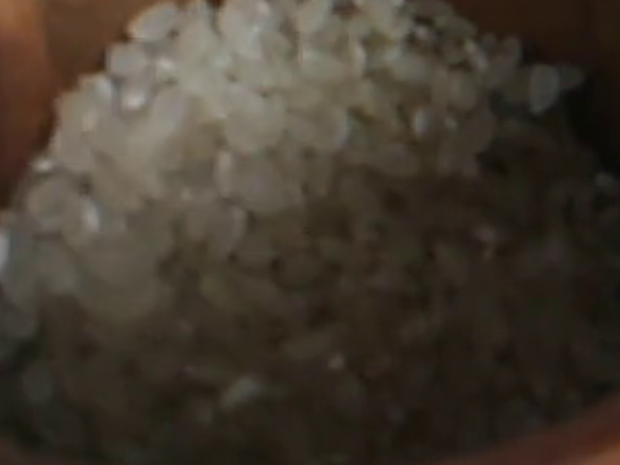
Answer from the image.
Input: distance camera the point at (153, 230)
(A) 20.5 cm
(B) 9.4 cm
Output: B
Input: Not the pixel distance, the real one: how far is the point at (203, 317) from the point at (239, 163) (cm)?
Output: 1.5 cm.
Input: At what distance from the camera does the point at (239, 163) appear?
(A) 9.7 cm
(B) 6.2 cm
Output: A
